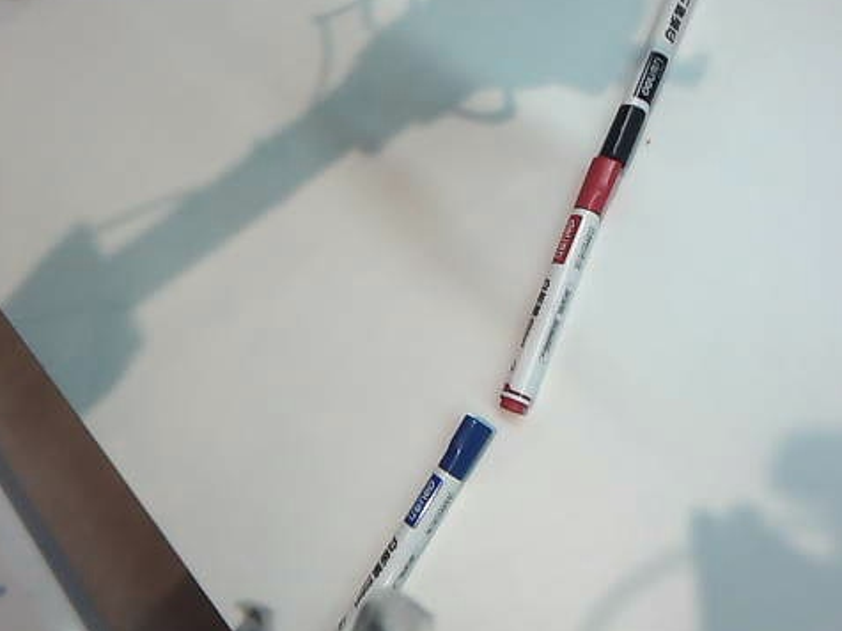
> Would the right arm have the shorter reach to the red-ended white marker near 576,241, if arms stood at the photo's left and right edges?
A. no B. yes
B
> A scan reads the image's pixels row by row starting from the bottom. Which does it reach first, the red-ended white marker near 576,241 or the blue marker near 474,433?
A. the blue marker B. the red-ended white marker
A
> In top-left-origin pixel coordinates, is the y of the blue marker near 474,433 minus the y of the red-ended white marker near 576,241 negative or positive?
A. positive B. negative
A
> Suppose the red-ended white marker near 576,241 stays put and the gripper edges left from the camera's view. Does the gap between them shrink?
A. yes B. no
B
